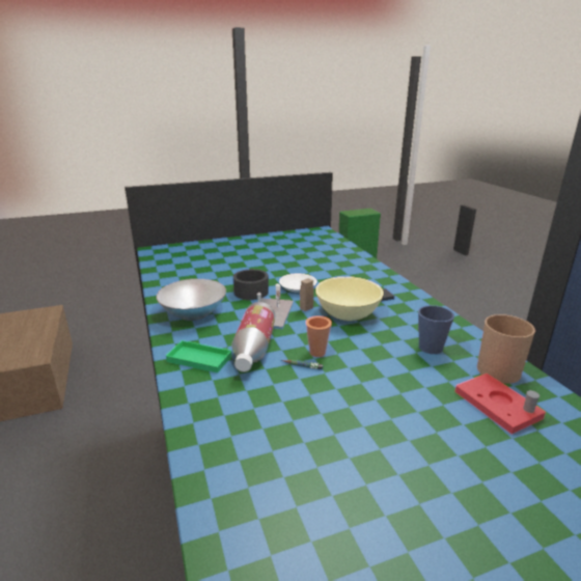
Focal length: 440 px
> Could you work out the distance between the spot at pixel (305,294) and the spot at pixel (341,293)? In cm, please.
11
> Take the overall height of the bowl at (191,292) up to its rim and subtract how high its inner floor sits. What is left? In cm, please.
5
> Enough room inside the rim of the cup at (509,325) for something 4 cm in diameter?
Yes
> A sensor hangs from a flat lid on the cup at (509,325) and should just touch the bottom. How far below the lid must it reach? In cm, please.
9
